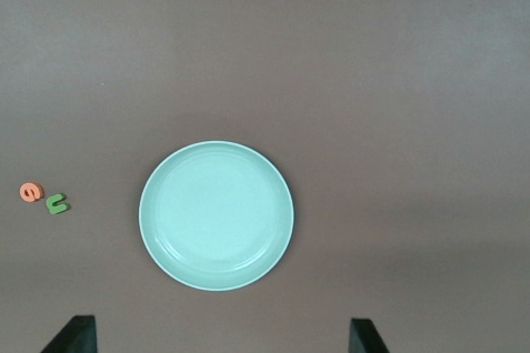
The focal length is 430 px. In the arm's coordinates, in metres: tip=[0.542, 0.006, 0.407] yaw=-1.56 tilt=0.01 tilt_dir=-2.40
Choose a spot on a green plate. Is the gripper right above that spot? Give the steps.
Green plate: at (218, 214)
Where the gripper would land: (241, 179)
Offset right in the image ≈ -0.032 m
Offset up in the image ≈ -0.048 m
Image right, in the arm's axes = (cos(yaw), sin(yaw)) = (cos(-1.56), sin(-1.56)) = (0.011, -1.000)
Image up, in the arm's axes = (-sin(yaw), cos(yaw)) = (1.000, 0.011)
Move = offset right × image right + offset up × image up = -0.032 × (0.011, -1.000) + (-0.048) × (1.000, 0.011) = (-0.048, 0.031) m
Goal = tip + move = (0.542, 0.006) + (-0.048, 0.031) = (0.494, 0.037) m
Length of the move = √((-0.048)² + 0.031²) = 0.057 m
Lined up (within 0.02 m)? 0.057 ≥ 0.02, so no
